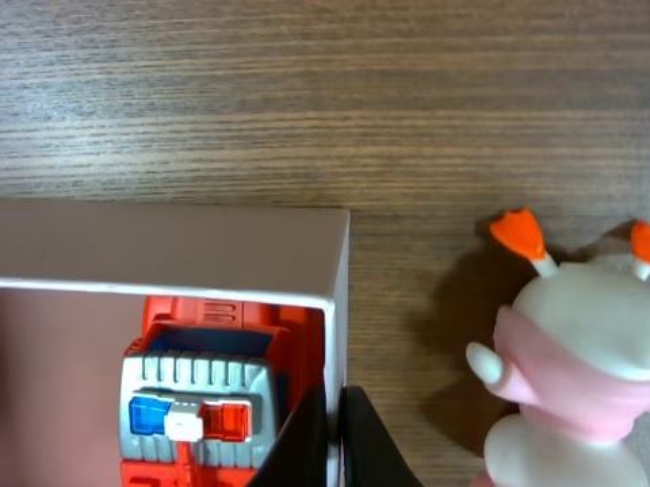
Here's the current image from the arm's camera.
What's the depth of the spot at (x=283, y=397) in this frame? 11.4 centimeters
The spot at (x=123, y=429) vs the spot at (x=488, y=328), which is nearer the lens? The spot at (x=123, y=429)
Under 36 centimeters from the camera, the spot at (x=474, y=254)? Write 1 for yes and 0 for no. 1
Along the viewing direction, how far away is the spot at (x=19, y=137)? 17.0 centimeters
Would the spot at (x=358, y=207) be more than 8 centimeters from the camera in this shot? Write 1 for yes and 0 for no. 1
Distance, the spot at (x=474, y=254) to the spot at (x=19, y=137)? 17.8 centimeters
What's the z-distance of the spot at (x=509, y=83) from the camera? 15.0 centimeters
